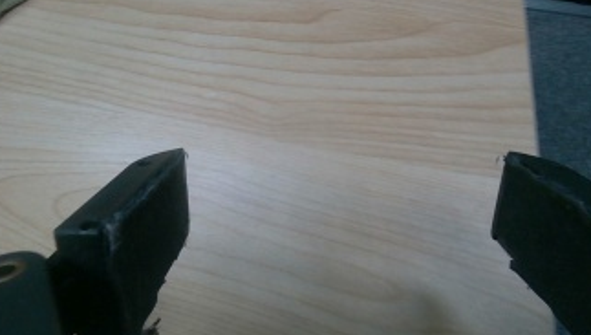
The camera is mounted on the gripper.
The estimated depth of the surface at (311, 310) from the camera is 12cm.
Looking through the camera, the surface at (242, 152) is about 16cm away.
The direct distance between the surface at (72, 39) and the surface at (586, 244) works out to 23cm.
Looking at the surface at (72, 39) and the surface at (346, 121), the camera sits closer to the surface at (346, 121).
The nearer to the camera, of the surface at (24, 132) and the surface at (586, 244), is the surface at (586, 244).
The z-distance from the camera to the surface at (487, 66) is 17cm.
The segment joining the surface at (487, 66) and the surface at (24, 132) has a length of 20cm.
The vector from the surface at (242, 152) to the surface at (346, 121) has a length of 4cm.
